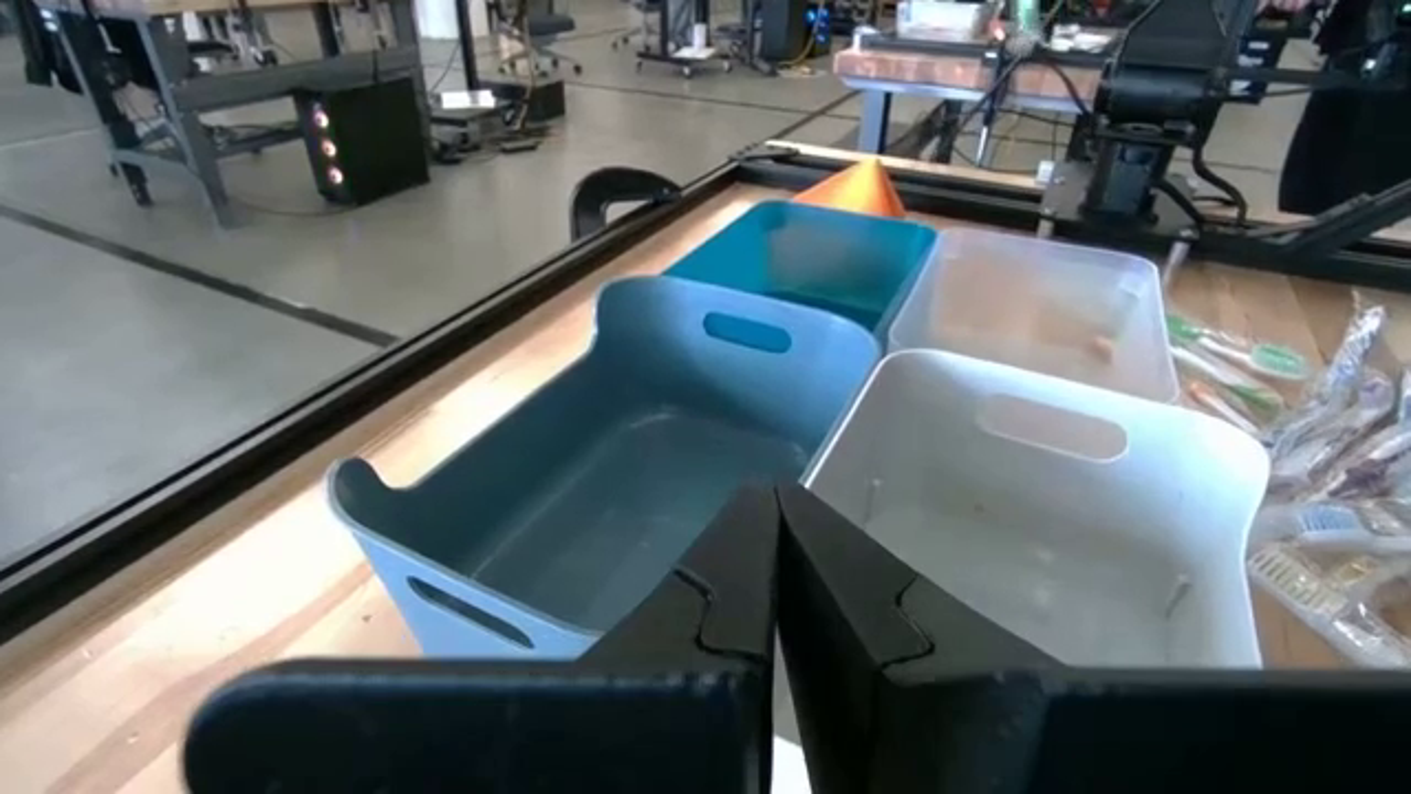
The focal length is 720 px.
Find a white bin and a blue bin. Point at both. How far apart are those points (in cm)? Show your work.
White bin: at (1065, 514), depth ≈ 30.2 cm
Blue bin: at (521, 548), depth ≈ 30.9 cm
Difference across the image ≈ 23.4 cm
Depth difference = 30.9 - 30.2 = 0.7 cm
Straight-line distance = √(difference across the image² + depth difference²) = √(23.4² + 0.7²) = 23.4 cm
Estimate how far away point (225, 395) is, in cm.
191.7
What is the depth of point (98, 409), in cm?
185.2
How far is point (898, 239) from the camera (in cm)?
48.1
